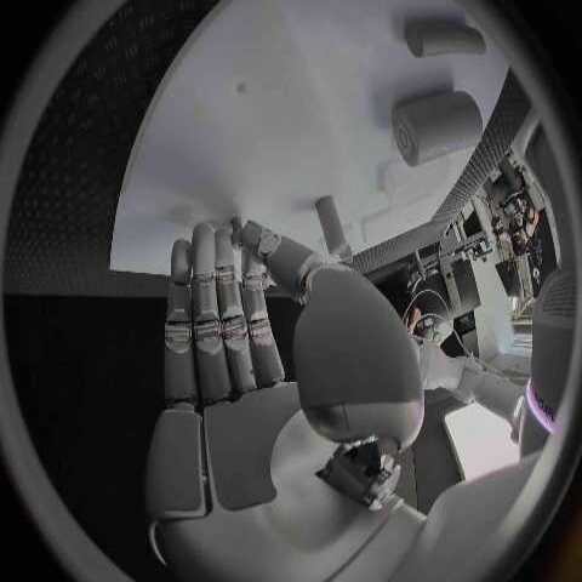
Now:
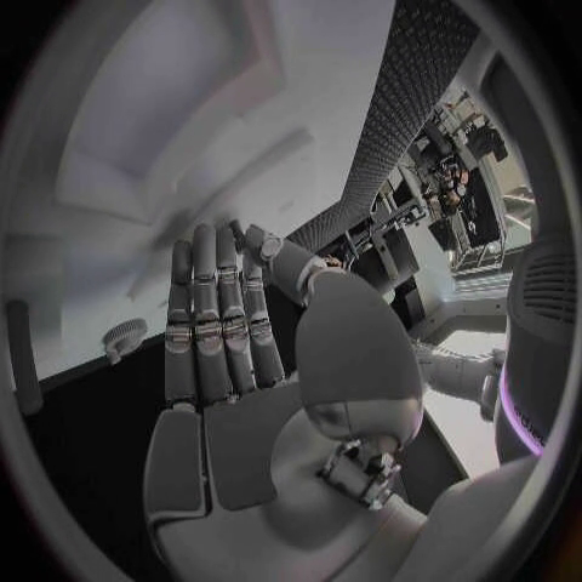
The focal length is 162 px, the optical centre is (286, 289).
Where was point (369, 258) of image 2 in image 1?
[434, 282]
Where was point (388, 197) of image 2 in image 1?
[459, 225]
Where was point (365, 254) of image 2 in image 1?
[431, 277]
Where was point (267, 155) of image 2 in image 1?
[416, 197]
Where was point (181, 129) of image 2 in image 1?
[406, 183]
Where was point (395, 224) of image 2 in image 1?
[463, 255]
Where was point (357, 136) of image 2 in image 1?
[448, 192]
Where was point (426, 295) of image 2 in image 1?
[483, 339]
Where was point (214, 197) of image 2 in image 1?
[393, 207]
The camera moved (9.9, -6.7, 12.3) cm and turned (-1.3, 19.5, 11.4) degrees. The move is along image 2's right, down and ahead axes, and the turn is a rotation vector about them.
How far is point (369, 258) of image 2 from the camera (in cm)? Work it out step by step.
Same point in image 1: (434, 282)
Lens distortion: too large to triangulate
Depth ≈ 112.0 cm
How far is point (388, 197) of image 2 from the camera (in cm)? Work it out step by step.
Same point in image 1: (459, 225)
Lens distortion: too large to triangulate
Depth ≈ 119.7 cm
